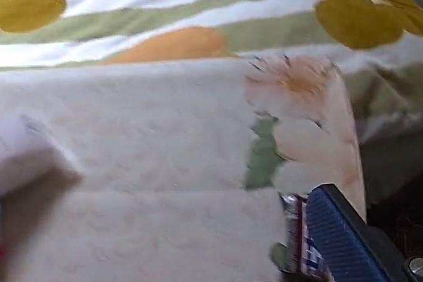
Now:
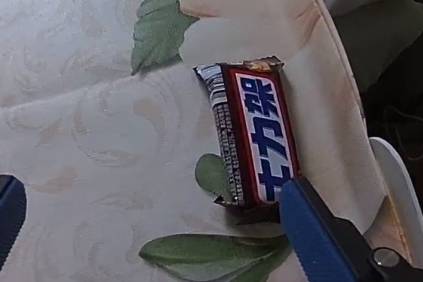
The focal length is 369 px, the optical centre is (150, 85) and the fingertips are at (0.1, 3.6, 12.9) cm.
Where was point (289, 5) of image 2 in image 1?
[341, 161]
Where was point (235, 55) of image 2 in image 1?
[304, 188]
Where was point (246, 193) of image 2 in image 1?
[295, 267]
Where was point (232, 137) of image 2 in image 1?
[295, 238]
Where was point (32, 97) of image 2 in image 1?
[178, 189]
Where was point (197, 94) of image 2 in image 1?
[278, 208]
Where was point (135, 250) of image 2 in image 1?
out of view
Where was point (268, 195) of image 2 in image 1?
[307, 270]
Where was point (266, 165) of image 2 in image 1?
[309, 255]
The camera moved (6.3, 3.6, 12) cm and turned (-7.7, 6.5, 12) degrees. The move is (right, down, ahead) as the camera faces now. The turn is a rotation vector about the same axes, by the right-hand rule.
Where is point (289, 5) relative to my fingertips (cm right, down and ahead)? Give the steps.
Match in image 1: (341, 161)
Lens distortion: too large to triangulate
Estimated depth ≈ 17.5 cm
Right of the camera ≈ 7.0 cm
Down from the camera ≈ -4.1 cm
Offset = (right, down, depth) - fingertips = (7.0, -4.1, 17.5) - (0.1, 3.6, 12.9) = (6.9, -7.7, 4.6) cm
Is that point where the fingertips would close? no
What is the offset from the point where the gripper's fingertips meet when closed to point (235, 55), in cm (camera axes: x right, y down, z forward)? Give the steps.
Match in image 1: (304, 188)
Lens distortion: too large to triangulate
Estimated depth ≈ 17.5 cm
Right of the camera = (x - centre x) · depth / focal length = (235 - 150) · 17.5 / 369 = 4.0 cm
Down from the camera = (y - centre y) · depth / focal length = (55 - 85) · 17.5 / 369 = -1.4 cm
Offset = (right, down, depth) - fingertips = (4.0, -1.4, 17.5) - (0.1, 3.6, 12.9) = (3.9, -5.0, 4.6) cm
Is that point where the fingertips would close? no
